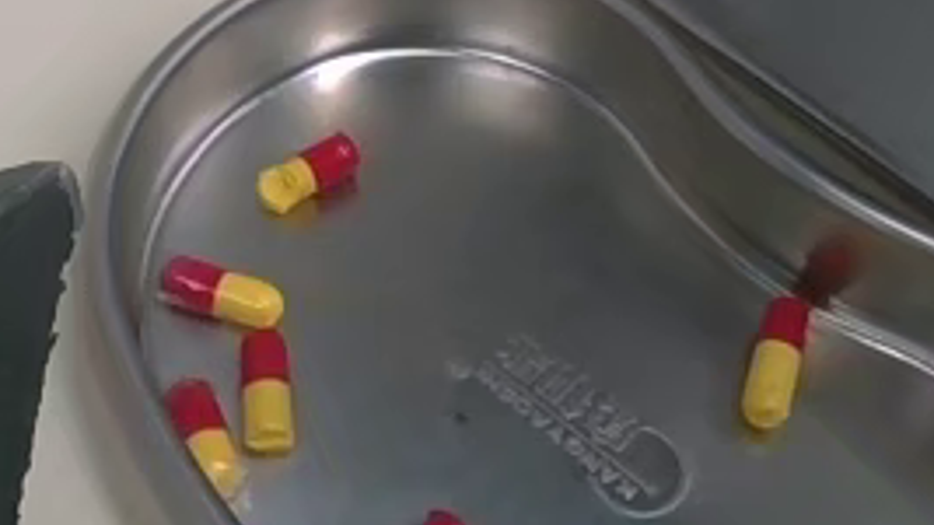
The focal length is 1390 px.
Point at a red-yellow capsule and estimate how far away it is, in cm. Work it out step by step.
Location: (264, 362)
Opposite edges: (269, 330), (269, 453)
Size in pixels = 453 - 330 = 123 px
True size ≈ 2.0 cm
Distance from the camera = focal length × true size / size in pixels = 1390 × 2.0 / 123 = 22.6 cm
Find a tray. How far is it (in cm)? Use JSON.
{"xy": [519, 323], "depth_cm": 22.2}
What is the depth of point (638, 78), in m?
0.246
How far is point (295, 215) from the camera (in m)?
0.234
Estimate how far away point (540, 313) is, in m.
0.223
